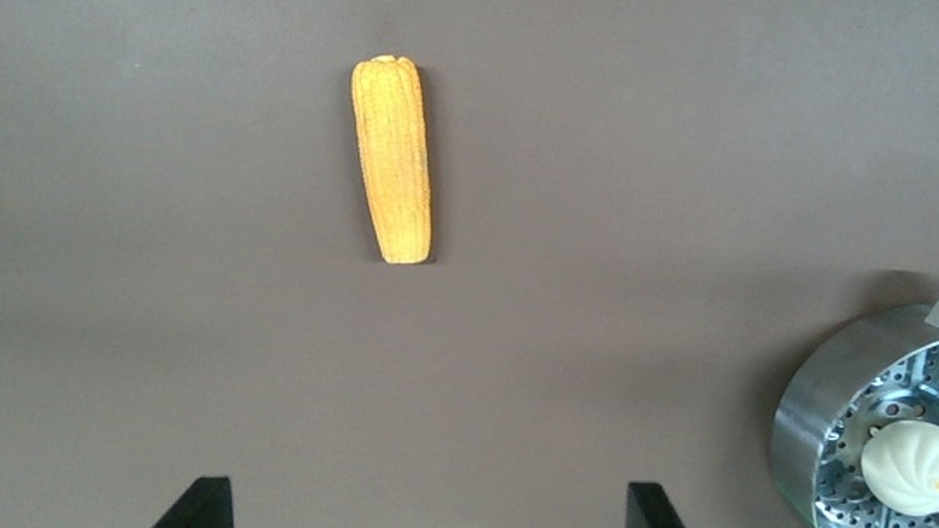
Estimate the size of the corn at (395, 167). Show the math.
Actual span ≈ 15.5 cm
Edge pixels: (382, 56), (407, 262)
Apparent span = sqrt((407 - 382)^2 + (262 - 56)^2) = 208 px
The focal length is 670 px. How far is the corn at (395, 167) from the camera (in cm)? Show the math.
Depth = focal length * actual span / apparent span = 670 * 15.5 / 208 = 49.9 cm
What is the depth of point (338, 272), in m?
0.553
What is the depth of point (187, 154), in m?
0.532
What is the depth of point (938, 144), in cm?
53.2
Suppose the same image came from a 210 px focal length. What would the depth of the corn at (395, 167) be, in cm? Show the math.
Depth = focal length * actual span / apparent span = 210 * 15.5 / 208 = 15.6 cm
